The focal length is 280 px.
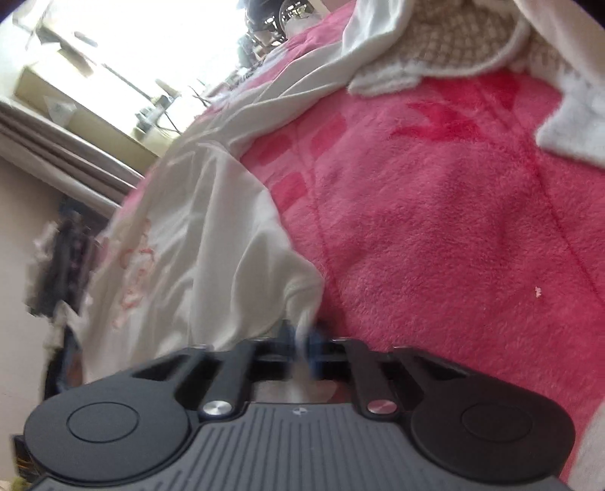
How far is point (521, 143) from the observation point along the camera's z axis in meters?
0.126

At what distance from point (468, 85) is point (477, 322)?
7.33 inches

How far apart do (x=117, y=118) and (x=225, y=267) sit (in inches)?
87.12

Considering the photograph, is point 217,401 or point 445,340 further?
point 445,340

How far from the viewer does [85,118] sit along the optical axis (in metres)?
1.349

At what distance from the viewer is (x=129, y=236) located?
429 millimetres

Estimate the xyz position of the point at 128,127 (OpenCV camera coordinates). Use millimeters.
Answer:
(-1298, -992, 1666)

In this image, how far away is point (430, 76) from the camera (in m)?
0.192

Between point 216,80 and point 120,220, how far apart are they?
2729 millimetres

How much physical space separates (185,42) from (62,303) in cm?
298.3

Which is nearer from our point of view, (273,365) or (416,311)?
(273,365)

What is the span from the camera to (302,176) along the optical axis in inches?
9.54

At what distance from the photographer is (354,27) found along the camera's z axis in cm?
27.9

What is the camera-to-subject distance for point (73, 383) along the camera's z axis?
0.423 meters

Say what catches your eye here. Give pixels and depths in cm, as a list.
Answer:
- pink blanket (435, 226): 14.5 cm

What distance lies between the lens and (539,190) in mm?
111

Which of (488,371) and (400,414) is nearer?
(400,414)

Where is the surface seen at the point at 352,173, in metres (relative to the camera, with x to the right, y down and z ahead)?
(0.038, -0.065, 0.204)
